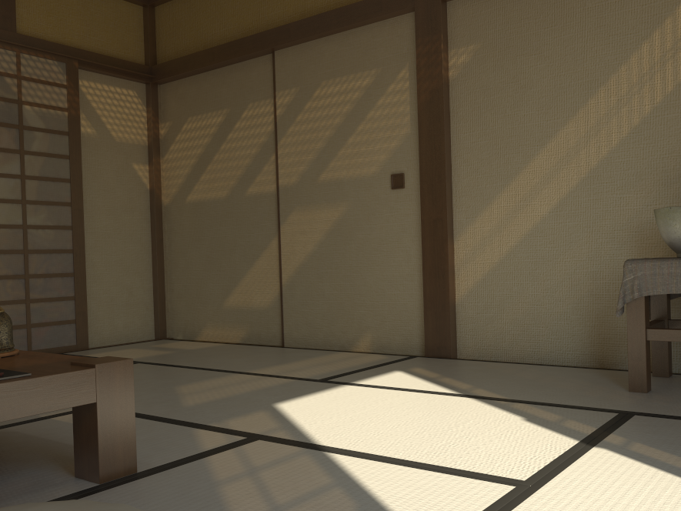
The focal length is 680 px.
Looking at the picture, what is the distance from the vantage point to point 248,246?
5.41 m

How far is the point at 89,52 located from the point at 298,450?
4359mm

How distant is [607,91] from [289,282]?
8.37 ft

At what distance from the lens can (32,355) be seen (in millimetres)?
2322

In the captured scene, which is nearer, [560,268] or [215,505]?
[215,505]

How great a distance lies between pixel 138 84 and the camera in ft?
19.5

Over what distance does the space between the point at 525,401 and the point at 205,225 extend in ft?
11.5

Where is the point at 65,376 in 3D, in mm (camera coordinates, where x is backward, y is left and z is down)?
(-1897, 767, 338)

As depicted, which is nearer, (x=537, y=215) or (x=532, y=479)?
(x=532, y=479)

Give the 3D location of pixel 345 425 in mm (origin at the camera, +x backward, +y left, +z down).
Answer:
(-2576, -18, 647)

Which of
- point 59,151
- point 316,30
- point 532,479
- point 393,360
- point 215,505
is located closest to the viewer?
point 215,505

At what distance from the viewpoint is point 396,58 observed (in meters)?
4.53

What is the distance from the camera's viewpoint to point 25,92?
5.02 m

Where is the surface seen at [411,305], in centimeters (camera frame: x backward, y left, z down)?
(-448, -47, 33)

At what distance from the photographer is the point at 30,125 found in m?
5.04

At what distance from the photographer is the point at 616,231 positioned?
3684 millimetres

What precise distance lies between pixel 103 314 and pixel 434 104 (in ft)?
10.4

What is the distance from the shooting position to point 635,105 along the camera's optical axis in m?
3.62

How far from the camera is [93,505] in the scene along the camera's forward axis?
158 cm

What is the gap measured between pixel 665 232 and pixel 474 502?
1.90 meters

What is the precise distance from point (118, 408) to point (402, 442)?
0.94 m

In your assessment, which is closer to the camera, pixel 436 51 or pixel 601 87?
pixel 601 87

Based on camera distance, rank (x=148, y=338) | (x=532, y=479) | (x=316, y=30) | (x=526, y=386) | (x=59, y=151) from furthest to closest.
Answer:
1. (x=148, y=338)
2. (x=59, y=151)
3. (x=316, y=30)
4. (x=526, y=386)
5. (x=532, y=479)
